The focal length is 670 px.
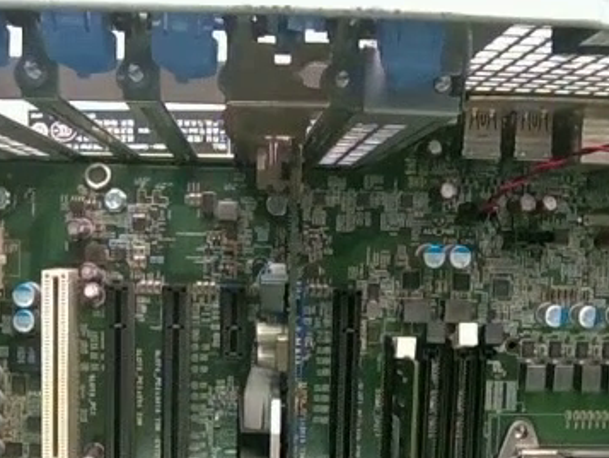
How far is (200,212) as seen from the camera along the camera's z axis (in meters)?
0.24

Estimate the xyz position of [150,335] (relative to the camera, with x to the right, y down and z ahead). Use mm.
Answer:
(-56, 39, 240)

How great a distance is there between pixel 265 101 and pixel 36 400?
162mm

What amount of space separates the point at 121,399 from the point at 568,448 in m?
0.17

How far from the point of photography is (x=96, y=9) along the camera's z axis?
96 mm

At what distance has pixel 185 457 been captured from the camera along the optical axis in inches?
9.41

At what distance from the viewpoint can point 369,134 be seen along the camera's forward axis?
17.0cm

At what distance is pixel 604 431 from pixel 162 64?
21.7 centimetres

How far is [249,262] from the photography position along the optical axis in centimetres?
24.4

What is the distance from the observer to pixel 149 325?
0.24 m

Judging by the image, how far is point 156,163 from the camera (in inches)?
9.48

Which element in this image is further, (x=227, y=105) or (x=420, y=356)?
(x=420, y=356)

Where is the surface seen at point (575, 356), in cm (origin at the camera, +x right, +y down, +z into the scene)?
(10.1, 4.8, 25.3)

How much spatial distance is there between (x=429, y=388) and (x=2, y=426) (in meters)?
0.16

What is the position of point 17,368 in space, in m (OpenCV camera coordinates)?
(-0.103, 0.050, 0.232)

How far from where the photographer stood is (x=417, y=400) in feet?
0.79

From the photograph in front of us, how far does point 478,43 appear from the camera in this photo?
15.4 cm

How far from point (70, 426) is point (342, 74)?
162mm

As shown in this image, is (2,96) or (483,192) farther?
(483,192)

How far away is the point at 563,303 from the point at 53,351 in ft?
0.61

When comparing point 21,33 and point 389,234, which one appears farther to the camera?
point 389,234
